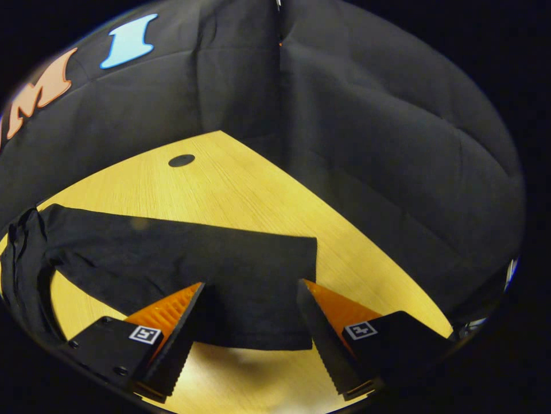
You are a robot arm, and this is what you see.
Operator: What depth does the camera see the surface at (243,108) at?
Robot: It's 54.7 cm away.
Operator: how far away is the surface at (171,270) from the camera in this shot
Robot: About 14.5 cm.
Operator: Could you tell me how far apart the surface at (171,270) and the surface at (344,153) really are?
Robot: Straight line: 63.3 cm.
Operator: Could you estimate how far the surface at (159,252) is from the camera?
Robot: Its depth is about 15.9 cm.
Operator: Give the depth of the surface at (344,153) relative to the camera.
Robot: Close to 60.6 cm.
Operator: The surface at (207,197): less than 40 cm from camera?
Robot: yep
